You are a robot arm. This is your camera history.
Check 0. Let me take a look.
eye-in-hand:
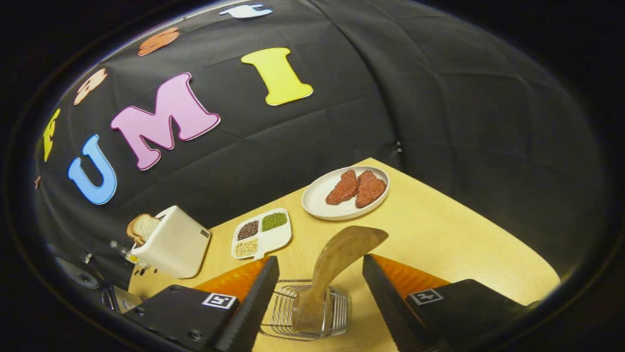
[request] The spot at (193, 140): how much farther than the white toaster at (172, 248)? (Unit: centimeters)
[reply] 15.4 centimetres
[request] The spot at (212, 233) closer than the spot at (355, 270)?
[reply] no
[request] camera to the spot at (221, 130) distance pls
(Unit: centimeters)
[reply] 44.2 centimetres
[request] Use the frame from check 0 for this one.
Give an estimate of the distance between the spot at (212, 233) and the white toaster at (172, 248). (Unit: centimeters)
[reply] 16.4 centimetres
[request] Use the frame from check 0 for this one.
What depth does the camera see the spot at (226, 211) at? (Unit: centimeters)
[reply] 54.9 centimetres
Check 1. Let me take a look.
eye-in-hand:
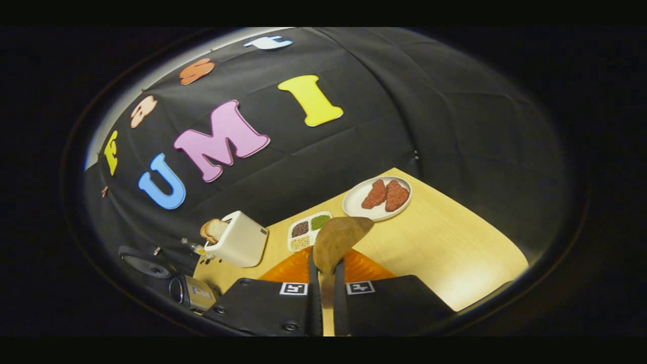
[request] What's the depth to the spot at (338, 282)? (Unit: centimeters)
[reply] 7.9 centimetres
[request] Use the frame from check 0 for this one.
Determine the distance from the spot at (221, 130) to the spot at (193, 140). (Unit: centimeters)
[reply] 9.2 centimetres
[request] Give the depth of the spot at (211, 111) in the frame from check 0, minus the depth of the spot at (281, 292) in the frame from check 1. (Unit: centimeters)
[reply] 34.6 centimetres
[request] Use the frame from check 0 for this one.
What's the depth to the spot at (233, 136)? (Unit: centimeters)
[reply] 46.3 centimetres
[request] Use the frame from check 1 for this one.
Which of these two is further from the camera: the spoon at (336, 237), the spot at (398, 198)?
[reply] the spot at (398, 198)
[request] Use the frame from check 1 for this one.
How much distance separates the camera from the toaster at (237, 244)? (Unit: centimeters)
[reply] 36.2 centimetres
